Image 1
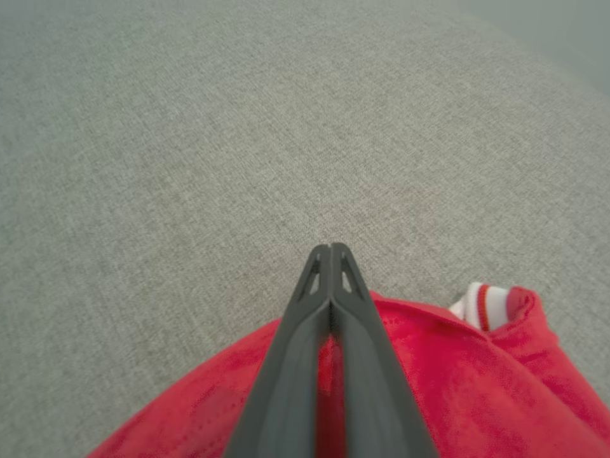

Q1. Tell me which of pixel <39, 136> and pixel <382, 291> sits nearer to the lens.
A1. Pixel <382, 291>.

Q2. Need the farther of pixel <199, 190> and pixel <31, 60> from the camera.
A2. Pixel <31, 60>.

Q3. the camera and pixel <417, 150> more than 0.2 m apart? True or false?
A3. False.

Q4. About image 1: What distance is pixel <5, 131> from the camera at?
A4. 0.168 m.

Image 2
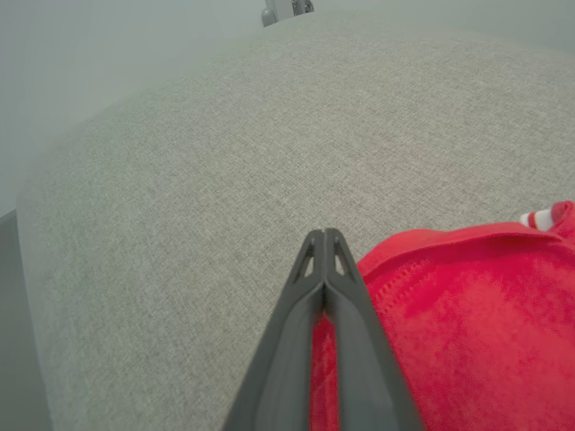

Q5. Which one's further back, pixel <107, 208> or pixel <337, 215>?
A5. Pixel <107, 208>.

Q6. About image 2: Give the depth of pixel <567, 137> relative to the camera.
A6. 0.158 m.

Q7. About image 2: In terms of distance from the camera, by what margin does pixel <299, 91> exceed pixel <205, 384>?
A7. 0.123 m.

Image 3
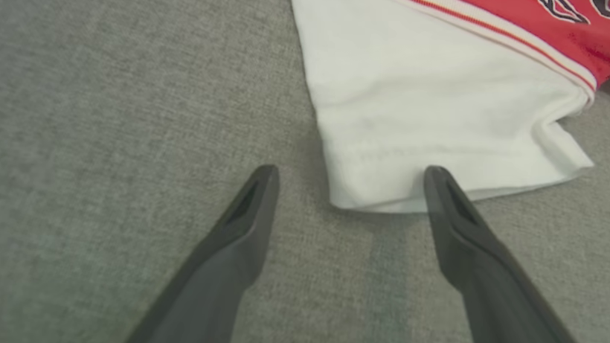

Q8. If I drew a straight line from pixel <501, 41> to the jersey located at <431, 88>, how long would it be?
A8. 0.056 m.

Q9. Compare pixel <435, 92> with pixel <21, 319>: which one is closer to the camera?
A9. Pixel <21, 319>.

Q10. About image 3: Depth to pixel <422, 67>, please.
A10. 0.140 m.

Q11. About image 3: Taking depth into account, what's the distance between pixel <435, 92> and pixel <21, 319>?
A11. 0.136 m.

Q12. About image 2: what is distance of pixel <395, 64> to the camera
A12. 0.253 m.

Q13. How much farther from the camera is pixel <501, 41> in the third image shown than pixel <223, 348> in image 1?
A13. 0.046 m.

